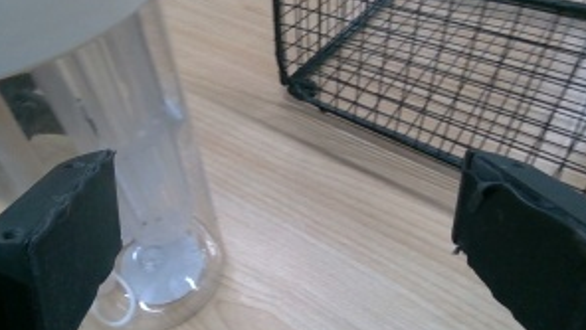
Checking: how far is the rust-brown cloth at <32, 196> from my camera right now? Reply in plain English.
I can't tell, because I don't see any rust-brown cloth.

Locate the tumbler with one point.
<129, 137>

